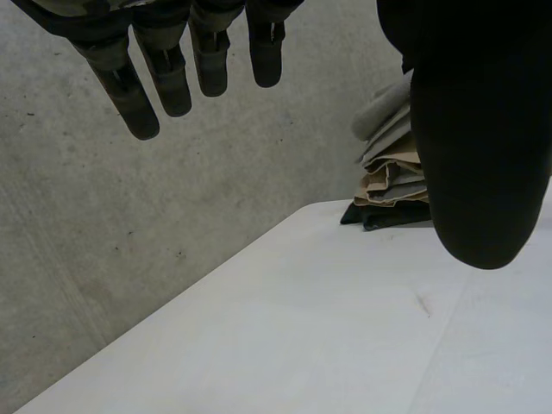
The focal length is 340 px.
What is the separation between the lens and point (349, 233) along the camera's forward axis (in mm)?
703

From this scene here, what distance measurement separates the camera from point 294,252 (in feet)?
2.347

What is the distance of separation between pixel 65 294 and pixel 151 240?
7.05 inches

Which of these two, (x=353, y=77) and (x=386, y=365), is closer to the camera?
(x=386, y=365)

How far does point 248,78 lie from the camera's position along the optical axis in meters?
0.918

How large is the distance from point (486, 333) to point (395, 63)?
148.6 centimetres

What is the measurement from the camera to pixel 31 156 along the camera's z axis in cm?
56.6

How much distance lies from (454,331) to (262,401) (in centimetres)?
21.8

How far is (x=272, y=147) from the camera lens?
0.968 meters

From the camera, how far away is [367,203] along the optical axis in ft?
2.179

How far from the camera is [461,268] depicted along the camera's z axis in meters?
0.454

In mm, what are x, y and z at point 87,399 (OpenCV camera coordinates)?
(-272, 272, 481)

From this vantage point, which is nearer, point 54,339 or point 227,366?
point 227,366

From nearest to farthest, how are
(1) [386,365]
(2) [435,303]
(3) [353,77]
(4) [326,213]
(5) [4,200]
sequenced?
1. (1) [386,365]
2. (2) [435,303]
3. (5) [4,200]
4. (4) [326,213]
5. (3) [353,77]

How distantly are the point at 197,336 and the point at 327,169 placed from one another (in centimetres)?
75.3

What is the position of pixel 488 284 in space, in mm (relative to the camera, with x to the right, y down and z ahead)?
(256, 90, 406)

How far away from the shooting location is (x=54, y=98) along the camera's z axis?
595 mm

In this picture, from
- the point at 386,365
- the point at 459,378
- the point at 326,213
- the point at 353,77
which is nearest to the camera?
the point at 459,378

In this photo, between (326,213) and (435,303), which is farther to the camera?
(326,213)

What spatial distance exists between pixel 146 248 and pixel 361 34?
1193 mm

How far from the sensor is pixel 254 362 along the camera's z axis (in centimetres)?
42.5

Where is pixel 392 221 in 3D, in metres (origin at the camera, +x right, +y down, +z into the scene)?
(0.223, 0.022, 0.655)

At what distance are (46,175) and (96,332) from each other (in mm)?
295
